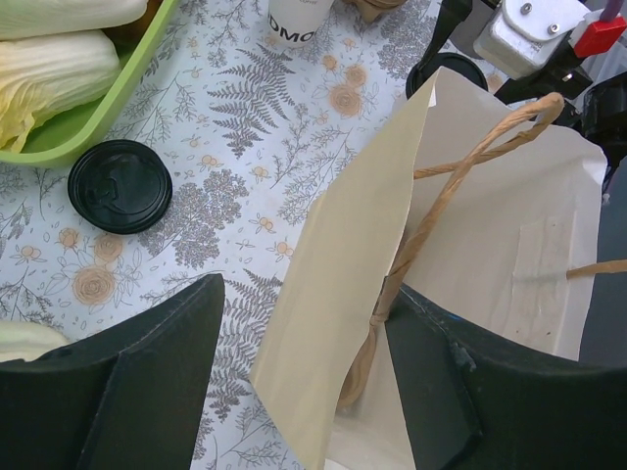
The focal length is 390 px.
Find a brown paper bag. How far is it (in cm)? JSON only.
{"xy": [519, 224], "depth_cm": 25.0}
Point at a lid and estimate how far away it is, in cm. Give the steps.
Location: (120, 181)
Endpoints: (91, 222), (152, 149)
Size in pixels = sqrt((152 - 91)**2 + (222 - 149)**2) = 95 px
True size ~ 9.2 cm
Distance = focal length * true size / size in pixels = 390 * 9.2 / 95 = 37.8 cm
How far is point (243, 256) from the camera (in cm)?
42.8
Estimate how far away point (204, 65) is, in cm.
46.2
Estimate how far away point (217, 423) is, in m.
0.389
